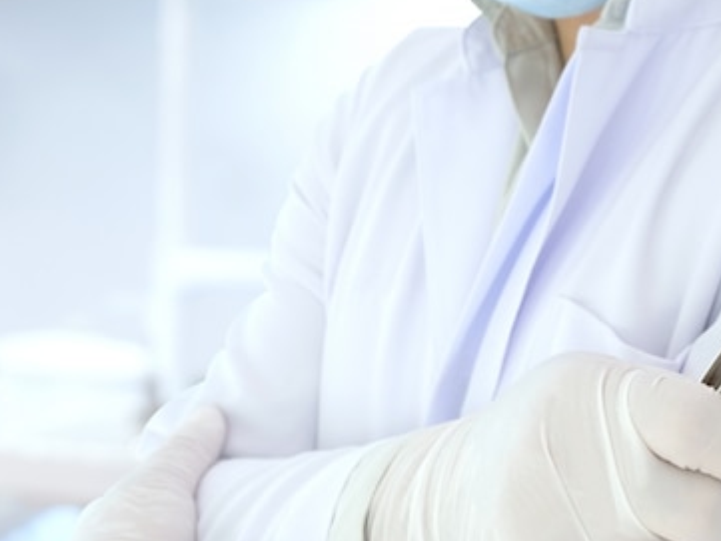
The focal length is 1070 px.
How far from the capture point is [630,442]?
384 mm

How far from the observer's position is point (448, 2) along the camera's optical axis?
3.16 meters

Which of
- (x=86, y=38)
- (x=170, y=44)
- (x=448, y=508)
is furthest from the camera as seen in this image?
(x=86, y=38)

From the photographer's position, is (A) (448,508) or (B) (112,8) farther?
(B) (112,8)

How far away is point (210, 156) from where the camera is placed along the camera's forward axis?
337 cm

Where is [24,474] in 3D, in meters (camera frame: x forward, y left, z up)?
(2.23, 0.70, -0.42)

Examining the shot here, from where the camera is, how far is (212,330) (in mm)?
3366

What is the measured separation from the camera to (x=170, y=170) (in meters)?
2.93

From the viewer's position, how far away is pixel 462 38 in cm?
76

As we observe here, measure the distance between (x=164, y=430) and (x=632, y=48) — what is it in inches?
15.7

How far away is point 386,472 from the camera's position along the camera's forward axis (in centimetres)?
54

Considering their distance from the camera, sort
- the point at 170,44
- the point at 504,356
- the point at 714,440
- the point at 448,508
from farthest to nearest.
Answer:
the point at 170,44
the point at 504,356
the point at 448,508
the point at 714,440

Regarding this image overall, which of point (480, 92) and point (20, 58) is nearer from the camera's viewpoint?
point (480, 92)

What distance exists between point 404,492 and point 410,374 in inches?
6.9

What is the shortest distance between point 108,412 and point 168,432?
1.79m

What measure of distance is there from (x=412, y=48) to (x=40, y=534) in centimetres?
199

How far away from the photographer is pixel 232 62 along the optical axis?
3.37 m

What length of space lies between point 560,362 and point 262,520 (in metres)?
0.24

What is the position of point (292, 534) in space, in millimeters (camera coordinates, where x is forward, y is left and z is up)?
(566, 36, -139)

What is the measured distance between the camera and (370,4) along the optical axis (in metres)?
3.24

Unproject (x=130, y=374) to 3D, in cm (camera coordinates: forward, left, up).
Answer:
(252, 54, -24)

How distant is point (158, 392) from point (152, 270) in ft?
3.29

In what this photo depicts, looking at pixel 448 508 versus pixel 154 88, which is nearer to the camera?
pixel 448 508
